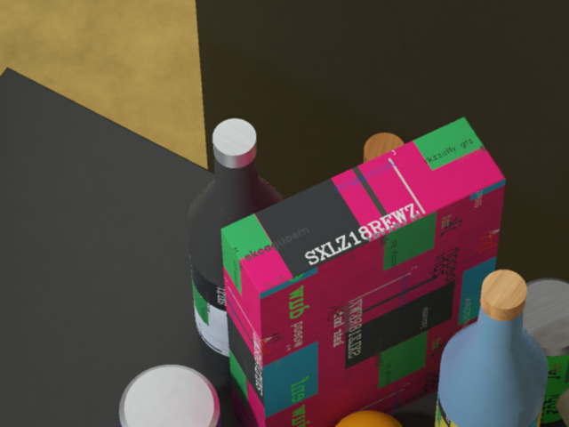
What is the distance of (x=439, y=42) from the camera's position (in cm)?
235.3

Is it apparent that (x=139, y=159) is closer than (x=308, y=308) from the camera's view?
No

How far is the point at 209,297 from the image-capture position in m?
1.917

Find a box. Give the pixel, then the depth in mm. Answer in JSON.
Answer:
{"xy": [360, 282], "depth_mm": 1793}

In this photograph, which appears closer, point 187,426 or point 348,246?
point 348,246

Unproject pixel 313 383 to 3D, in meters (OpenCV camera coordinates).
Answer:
(0.021, 0.125, 1.889)

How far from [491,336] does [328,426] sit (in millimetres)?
257

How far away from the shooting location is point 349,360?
1.888m

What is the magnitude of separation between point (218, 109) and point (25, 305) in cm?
67.4

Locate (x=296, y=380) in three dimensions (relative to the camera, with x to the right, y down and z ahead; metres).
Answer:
(0.009, 0.121, 1.870)

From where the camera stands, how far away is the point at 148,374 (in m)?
1.901

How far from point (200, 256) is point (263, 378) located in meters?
0.103

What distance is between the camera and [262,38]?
2.523 m

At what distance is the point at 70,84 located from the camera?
303.8cm

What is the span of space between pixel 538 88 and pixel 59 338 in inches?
21.24

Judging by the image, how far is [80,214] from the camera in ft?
6.885

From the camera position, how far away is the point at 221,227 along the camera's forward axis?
1.842 metres

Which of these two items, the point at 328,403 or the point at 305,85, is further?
the point at 305,85
